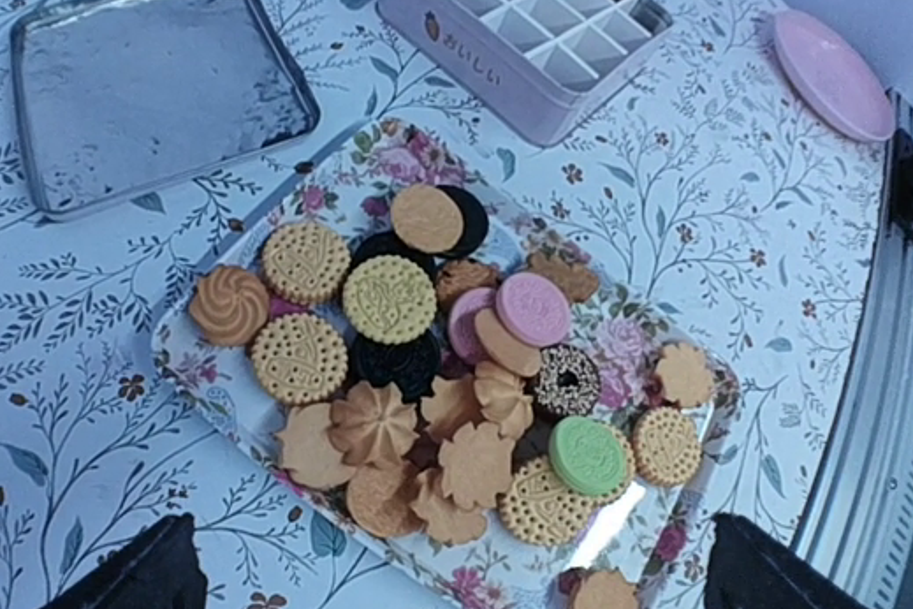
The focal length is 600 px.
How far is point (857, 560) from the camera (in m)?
0.329
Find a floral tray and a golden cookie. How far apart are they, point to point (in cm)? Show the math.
Floral tray: at (511, 583), depth ~ 27.1 cm
Golden cookie: at (299, 354), depth ~ 28.5 cm
Difference across the image ~ 15.6 cm
Depth difference = 28.5 - 27.1 = 1.4 cm
Distance = sqrt(difference across the image**2 + depth difference**2) = sqrt(15.6**2 + 1.4**2) = 15.7 cm
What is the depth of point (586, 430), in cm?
29.5
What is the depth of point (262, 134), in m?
0.352
